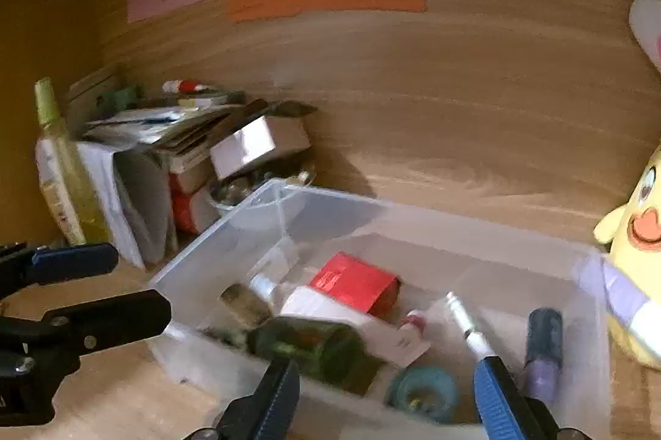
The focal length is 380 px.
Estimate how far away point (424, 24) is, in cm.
26.8
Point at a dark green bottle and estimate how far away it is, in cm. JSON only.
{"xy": [316, 346], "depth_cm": 19.7}
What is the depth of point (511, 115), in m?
0.294
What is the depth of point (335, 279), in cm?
27.6
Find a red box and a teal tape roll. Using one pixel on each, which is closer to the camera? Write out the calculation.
Red box: pixel (355, 282), depth ≈ 27.2 cm
Teal tape roll: pixel (421, 387), depth ≈ 21.6 cm
Comparison: 21.6 < 27.2
Answer: teal tape roll
